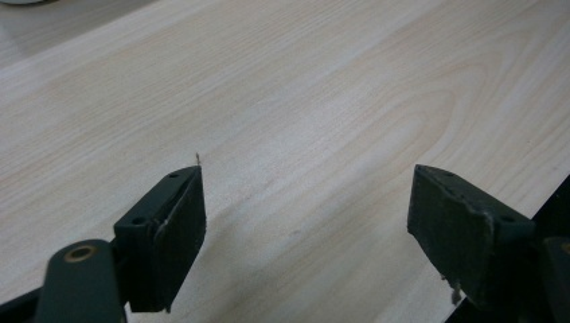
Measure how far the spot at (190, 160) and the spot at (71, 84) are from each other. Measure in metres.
0.076 m
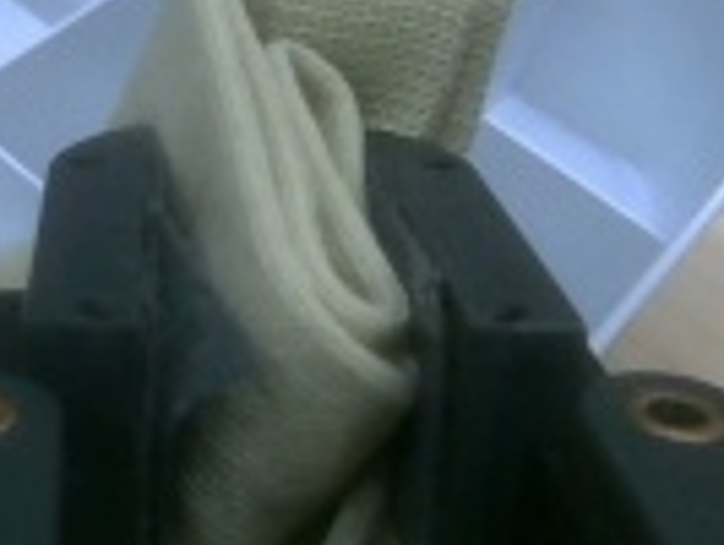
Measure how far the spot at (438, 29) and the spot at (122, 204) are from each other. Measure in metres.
0.037 m
